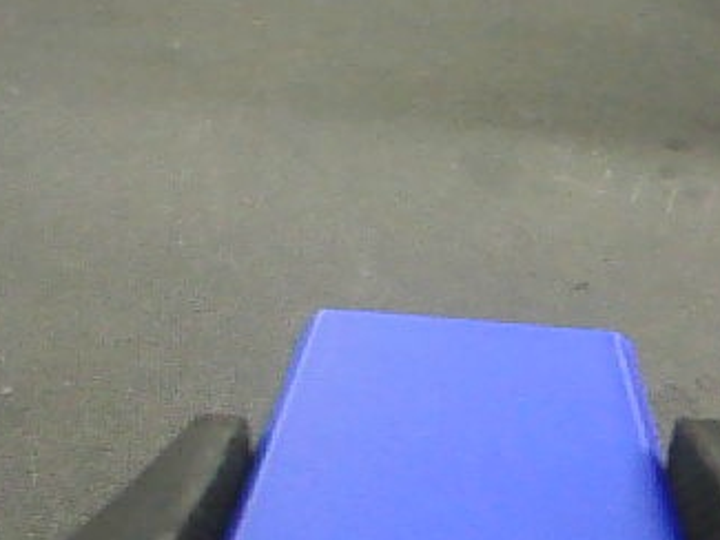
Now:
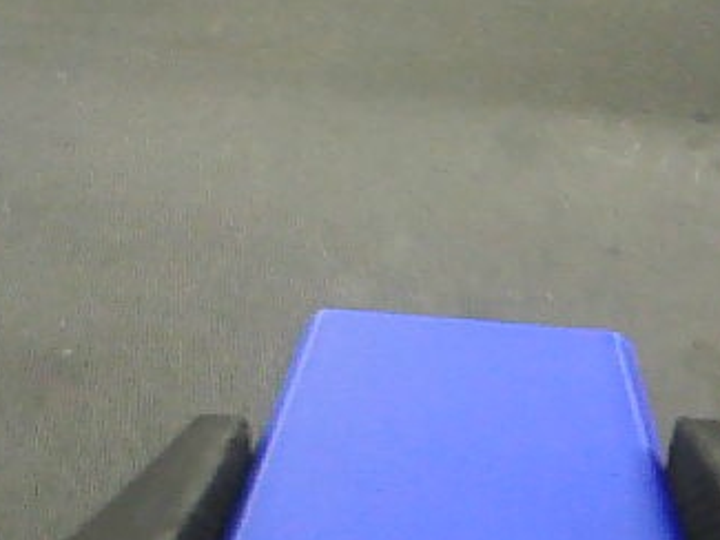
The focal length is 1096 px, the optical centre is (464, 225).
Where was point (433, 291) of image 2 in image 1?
hidden
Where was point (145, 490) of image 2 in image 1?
on the gripper
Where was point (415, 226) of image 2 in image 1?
[379, 257]
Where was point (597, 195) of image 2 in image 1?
[567, 226]
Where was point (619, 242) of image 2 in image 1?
[589, 276]
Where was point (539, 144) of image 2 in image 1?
[509, 171]
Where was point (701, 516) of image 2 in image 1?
on the gripper
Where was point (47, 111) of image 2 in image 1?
out of view
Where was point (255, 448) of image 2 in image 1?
on the gripper
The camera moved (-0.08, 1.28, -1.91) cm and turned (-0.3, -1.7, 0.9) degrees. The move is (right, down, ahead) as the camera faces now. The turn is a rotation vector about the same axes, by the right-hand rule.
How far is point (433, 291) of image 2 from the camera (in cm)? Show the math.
Same point in image 1: hidden, so can't triangulate
Depth ≈ 51.7 cm
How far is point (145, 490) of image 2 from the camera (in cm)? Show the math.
Same point in image 1: it moves with the camera, so can't triangulate
Depth ≈ 10.4 cm
